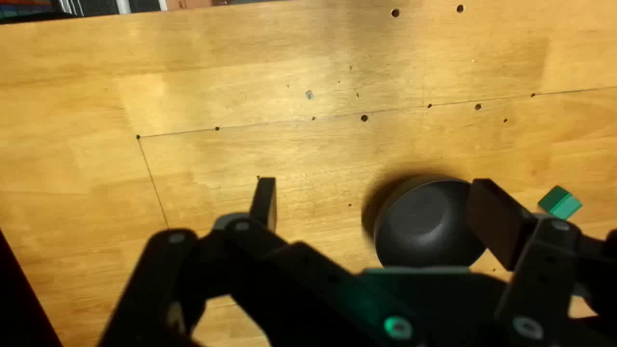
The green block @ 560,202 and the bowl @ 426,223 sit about 0.202 m from each other.
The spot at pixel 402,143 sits 0.496 m from the camera.
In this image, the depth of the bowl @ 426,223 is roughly 0.543 m.
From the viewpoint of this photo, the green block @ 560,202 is 0.534 m away.
